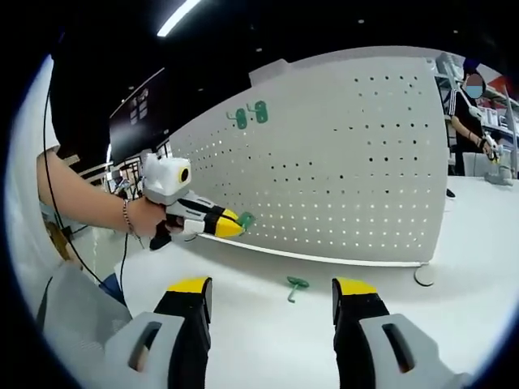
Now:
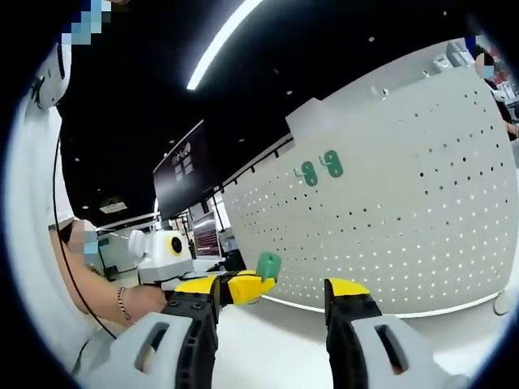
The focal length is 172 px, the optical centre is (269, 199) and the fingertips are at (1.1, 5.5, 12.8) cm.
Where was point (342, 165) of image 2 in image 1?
[268, 114]
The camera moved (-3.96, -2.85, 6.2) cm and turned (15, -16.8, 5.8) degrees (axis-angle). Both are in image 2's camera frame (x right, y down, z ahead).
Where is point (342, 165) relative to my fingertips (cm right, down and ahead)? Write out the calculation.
Same point in image 1: (268, 114)
Lens distortion: too large to triangulate
Estimated depth ≈ 25.1 cm
Right of the camera ≈ 11.6 cm
Down from the camera ≈ -5.3 cm
Offset = (right, down, depth) - fingertips = (11.6, -5.3, 25.1) - (1.1, 5.5, 12.8) = (10.5, -10.8, 12.3) cm
Between the fingers? no
